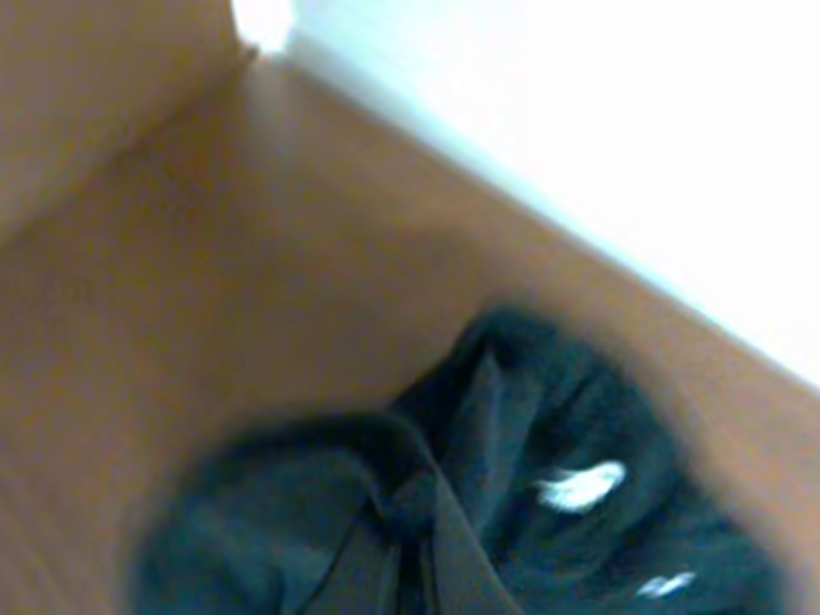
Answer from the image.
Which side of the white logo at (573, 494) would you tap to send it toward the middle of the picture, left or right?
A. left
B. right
B. right
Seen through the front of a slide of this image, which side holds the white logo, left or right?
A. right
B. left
A. right
